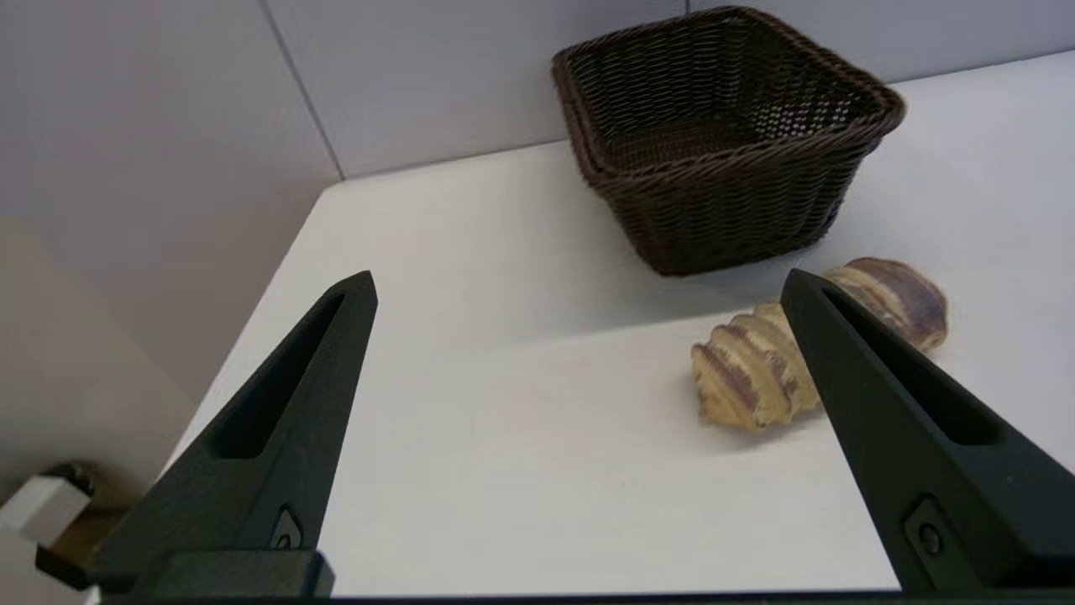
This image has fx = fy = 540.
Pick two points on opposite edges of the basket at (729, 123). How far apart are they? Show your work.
Physical size ≈ 19.5 cm
Opposite edges: (583, 174), (890, 90)
Apparent size = √((890 - 583)² + (174 - 90)²) = 318 px
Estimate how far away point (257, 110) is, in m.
0.581
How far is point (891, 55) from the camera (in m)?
0.561
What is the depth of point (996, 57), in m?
0.564
